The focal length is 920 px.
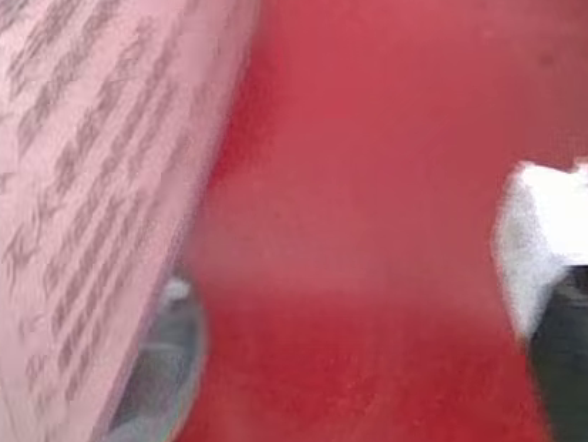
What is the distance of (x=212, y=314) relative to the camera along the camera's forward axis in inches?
11.93

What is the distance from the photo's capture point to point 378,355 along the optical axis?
0.307 metres

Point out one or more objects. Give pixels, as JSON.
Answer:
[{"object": "card", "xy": [40, 74]}]

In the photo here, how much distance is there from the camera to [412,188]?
25.5cm

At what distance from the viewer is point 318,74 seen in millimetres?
233

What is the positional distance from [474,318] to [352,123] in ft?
0.267

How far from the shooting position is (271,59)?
231mm

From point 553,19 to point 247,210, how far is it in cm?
9.9

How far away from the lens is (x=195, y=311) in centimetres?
25.9

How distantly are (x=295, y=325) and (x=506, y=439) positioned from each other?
0.293 feet

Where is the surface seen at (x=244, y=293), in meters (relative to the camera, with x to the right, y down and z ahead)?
(-0.016, 0.023, 0.293)

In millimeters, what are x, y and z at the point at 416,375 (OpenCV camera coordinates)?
(39, 51, 311)

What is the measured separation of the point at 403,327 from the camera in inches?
11.64

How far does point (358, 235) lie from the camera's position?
0.883 ft
